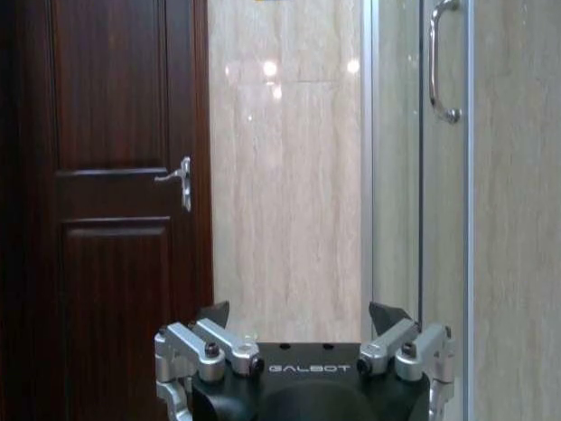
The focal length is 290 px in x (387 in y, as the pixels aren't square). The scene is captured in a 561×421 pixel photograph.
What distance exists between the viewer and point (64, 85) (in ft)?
3.705

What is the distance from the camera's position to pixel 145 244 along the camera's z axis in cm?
113.5

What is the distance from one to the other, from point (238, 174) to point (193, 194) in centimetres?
16.1

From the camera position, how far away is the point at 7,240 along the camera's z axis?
3.546 feet

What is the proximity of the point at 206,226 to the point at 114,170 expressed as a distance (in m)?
0.432

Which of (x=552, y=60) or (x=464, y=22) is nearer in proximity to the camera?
(x=464, y=22)

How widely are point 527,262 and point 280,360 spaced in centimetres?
117.6

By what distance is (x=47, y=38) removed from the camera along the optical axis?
44.32 inches

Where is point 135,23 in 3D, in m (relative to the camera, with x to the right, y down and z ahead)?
(-0.537, -0.525, 1.112)

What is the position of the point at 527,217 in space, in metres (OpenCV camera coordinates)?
(0.827, 0.017, 0.969)

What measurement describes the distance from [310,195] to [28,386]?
1216mm

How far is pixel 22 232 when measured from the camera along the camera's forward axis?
3.697 ft

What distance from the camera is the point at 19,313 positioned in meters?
1.119

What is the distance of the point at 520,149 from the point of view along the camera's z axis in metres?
0.965

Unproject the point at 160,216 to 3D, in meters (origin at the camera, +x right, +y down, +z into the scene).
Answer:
(-0.454, 0.017, 1.128)

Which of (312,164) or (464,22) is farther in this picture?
(312,164)

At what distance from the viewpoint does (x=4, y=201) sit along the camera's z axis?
1.072 meters

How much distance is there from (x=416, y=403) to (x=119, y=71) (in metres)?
1.277

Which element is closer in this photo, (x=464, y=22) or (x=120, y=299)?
(x=464, y=22)

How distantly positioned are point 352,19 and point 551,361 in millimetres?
1098

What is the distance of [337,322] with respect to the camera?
1002 millimetres
